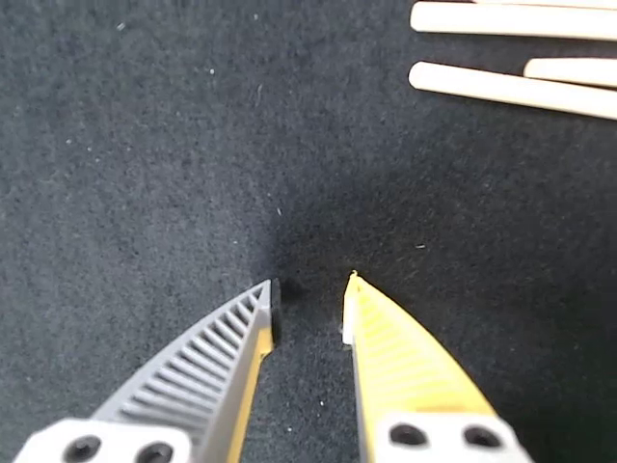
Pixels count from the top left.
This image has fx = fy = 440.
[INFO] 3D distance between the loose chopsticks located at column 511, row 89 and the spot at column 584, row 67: 1.6 cm.
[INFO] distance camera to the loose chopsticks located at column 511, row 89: 10.3 cm.
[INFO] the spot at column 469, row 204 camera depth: 11.2 cm.
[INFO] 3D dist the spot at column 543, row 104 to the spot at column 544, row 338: 6.2 cm.
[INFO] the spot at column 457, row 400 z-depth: 7.8 cm.
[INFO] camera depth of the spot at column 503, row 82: 10.3 cm.
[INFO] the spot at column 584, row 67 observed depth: 10.0 cm.
